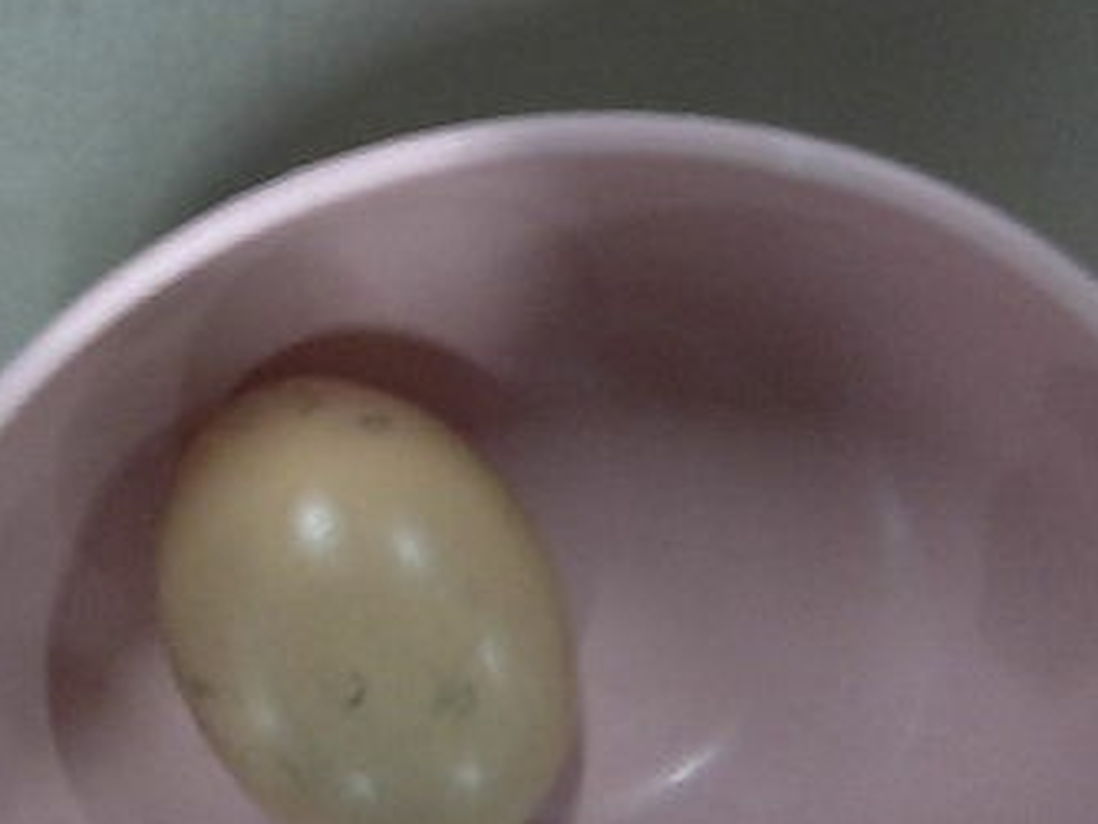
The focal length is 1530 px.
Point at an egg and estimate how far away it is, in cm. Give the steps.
Pixel: (364, 611)
Edge pixels: (188, 705), (538, 541)
Apparent size = sqrt((538 - 188)**2 + (705 - 541)**2) = 387 px
Physical size ~ 4.1 cm
Distance from the camera = focal length * physical size / apparent size = 1530 * 4.1 / 387 = 16.2 cm
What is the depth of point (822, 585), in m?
0.184
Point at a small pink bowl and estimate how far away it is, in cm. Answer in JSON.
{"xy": [905, 535], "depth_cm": 17.6}
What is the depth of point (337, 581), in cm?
15.5
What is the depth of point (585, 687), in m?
0.193
